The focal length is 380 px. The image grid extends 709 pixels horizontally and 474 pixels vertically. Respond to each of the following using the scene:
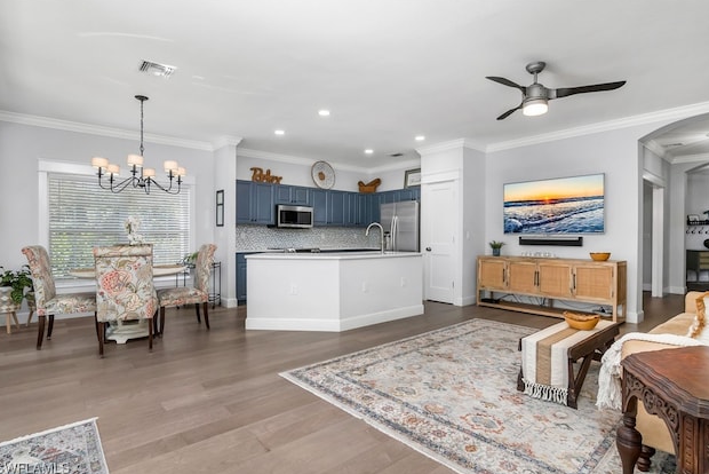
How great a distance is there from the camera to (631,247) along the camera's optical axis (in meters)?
4.99

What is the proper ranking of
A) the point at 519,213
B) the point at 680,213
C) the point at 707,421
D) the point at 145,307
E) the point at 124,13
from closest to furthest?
the point at 707,421 → the point at 124,13 → the point at 145,307 → the point at 519,213 → the point at 680,213

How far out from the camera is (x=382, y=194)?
800 cm

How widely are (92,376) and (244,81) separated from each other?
290cm

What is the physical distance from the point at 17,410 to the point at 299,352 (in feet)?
6.63

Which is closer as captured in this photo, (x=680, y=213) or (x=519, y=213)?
(x=519, y=213)

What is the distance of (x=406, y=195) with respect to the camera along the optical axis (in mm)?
7507

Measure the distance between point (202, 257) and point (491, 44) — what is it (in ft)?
12.5

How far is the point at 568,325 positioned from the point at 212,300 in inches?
197

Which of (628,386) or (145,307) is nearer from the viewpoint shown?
(628,386)

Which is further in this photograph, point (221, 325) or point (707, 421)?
point (221, 325)

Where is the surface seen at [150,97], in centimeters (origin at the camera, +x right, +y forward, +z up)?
(-222, 417, 151)

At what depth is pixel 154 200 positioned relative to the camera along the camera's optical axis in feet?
19.2

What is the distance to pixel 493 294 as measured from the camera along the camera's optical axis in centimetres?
636

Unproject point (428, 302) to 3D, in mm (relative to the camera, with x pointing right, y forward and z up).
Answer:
(1230, 6334, -1096)

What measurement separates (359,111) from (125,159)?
3537mm

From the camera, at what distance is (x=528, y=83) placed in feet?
12.3

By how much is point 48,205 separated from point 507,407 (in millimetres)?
5815

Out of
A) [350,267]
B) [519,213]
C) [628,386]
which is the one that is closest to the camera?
[628,386]

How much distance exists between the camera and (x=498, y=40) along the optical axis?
2951 mm

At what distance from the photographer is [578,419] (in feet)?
7.66

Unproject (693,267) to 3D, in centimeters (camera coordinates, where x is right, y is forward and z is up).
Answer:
(699, 780, -62)

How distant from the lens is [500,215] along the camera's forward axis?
632 cm
